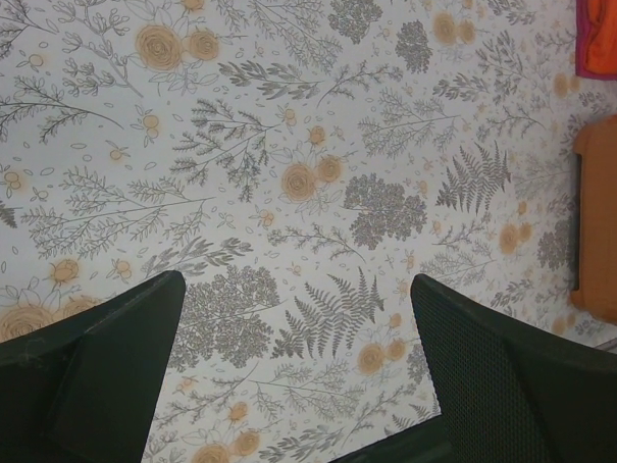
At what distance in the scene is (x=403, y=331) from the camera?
1.701 feet

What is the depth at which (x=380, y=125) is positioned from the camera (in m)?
0.473

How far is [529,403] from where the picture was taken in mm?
73

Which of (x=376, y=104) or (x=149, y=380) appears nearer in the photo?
(x=149, y=380)

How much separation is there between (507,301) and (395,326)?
0.224 meters

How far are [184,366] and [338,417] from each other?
0.206 meters

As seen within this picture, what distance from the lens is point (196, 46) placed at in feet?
1.195

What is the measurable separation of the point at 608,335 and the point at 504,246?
388mm

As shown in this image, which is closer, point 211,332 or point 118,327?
point 118,327

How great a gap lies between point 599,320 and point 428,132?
55.4 cm

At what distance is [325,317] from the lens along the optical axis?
18.04 inches

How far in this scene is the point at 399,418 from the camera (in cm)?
52.8

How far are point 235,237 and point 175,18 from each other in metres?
0.207

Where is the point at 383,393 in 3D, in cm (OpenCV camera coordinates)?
(9.6, 20.7, 51.1)

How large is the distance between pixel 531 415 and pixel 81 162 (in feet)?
1.164

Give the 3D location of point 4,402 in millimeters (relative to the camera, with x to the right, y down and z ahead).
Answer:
(-47, 26, 60)

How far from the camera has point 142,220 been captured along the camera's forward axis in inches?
13.92

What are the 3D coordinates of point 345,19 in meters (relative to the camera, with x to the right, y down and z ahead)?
(0.040, -0.232, 0.439)

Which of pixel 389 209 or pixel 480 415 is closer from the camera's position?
pixel 480 415

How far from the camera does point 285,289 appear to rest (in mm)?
430

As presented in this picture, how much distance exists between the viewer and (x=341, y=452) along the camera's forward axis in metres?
0.486

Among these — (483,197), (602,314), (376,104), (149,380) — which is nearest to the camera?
(149,380)

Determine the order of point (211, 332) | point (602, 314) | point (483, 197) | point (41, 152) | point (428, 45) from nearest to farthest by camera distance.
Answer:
1. point (41, 152)
2. point (211, 332)
3. point (428, 45)
4. point (483, 197)
5. point (602, 314)
